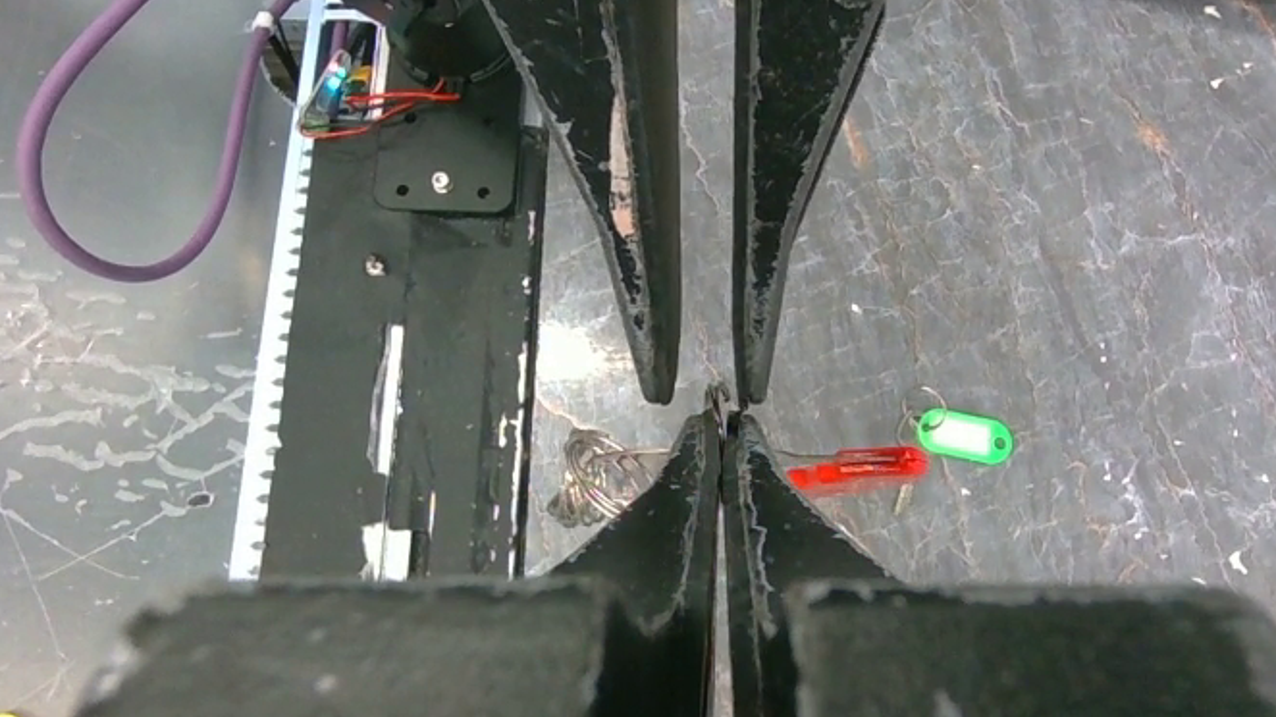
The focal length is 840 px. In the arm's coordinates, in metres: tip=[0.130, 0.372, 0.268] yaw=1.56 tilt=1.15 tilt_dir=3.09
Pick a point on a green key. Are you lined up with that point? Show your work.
Green key: pixel (966, 436)
Going straight down, the gripper lands at: (681, 513)
Error right in the image ≈ 0.140 m
Error up in the image ≈ 0.038 m
Image right, in the arm's axes = (cos(yaw), sin(yaw)) = (cos(1.56), sin(1.56)) = (0.011, 1.000)
Image up, in the arm's axes = (-sin(yaw), cos(yaw)) = (-1.000, 0.011)
Move = error right × image right + error up × image up = 0.140 × (0.011, 1.000) + 0.038 × (-1.000, 0.011) = (-0.036, 0.140) m
Goal = tip + move = (0.130, 0.372) + (-0.036, 0.140) = (0.094, 0.512) m
Distance to move = √((-0.036)² + 0.140²) = 0.145 m
Lined up (within 0.02 m)? 0.145 ≥ 0.02, so no
